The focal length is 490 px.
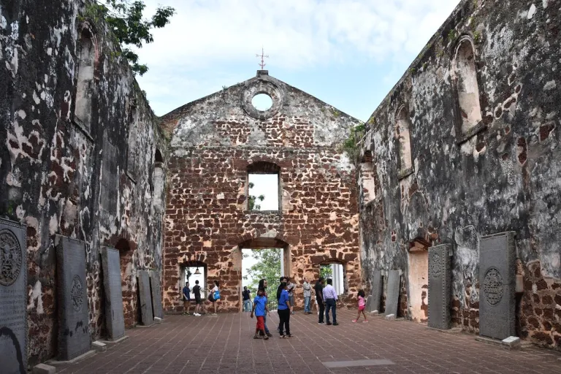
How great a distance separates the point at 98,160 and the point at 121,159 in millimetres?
1656

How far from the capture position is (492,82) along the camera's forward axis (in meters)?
8.35

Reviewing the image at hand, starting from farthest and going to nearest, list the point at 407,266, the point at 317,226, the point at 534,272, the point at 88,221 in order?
the point at 317,226
the point at 407,266
the point at 88,221
the point at 534,272

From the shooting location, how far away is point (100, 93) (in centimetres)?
924

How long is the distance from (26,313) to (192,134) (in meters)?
12.2

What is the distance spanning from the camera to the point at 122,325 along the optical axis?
962 centimetres

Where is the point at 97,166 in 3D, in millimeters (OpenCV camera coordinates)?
(-3347, -381, 8961)

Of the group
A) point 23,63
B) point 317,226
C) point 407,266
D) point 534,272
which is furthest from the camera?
point 317,226

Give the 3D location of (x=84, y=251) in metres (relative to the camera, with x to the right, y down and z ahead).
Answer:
(-3.19, 1.05, 7.98)

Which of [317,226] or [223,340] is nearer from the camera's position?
[223,340]

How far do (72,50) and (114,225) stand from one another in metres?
3.92

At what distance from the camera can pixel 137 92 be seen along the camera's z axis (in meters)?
12.3

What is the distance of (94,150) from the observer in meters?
8.77

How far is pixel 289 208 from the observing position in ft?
55.4

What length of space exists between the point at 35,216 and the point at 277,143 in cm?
1170

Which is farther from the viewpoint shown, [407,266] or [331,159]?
[331,159]

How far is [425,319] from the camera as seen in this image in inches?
459

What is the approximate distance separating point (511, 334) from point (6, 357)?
666cm

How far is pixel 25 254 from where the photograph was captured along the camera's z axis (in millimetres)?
5699

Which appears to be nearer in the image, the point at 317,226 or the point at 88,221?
the point at 88,221

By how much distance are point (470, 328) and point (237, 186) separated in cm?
969

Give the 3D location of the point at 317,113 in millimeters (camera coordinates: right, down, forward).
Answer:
(1346, -2679, 17875)

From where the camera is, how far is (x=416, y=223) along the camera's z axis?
11.7 meters
